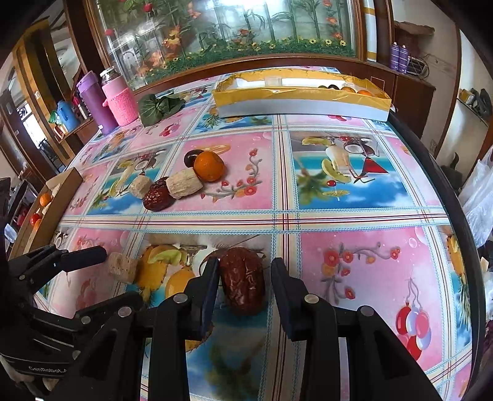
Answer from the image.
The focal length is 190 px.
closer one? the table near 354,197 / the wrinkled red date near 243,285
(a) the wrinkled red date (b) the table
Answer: (a) the wrinkled red date
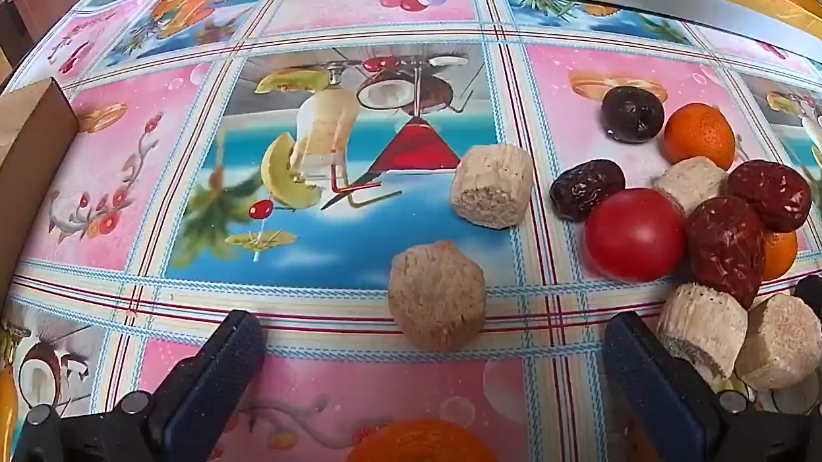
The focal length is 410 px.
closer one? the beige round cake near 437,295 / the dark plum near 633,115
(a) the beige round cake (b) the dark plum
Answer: (a) the beige round cake
